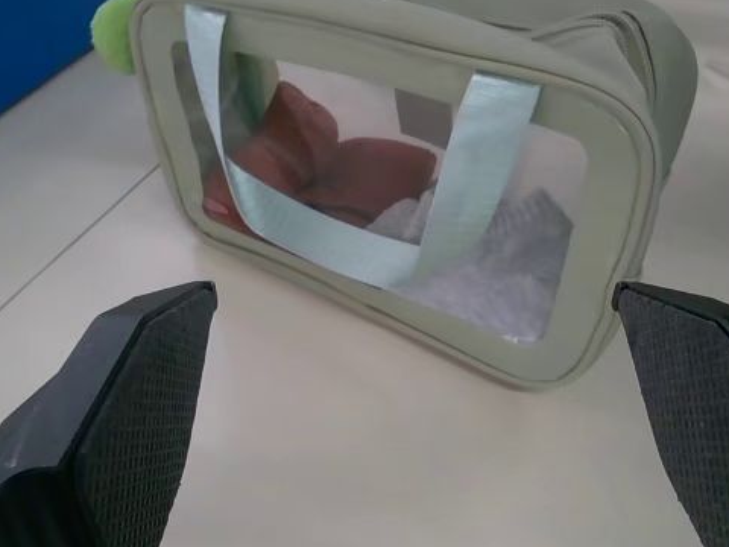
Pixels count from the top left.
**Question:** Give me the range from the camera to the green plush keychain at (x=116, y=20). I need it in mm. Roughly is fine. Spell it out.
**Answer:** two hundred eighty-eight millimetres

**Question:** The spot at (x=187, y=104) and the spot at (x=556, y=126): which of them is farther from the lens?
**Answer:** the spot at (x=187, y=104)

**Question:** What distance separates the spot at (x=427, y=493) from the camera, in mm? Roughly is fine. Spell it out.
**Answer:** two hundred fifty-four millimetres

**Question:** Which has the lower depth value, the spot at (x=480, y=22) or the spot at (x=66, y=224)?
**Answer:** the spot at (x=480, y=22)

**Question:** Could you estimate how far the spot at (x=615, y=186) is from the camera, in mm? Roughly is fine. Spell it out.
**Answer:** two hundred seven millimetres

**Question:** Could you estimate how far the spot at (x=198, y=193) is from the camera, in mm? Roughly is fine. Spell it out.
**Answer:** three hundred forty-one millimetres

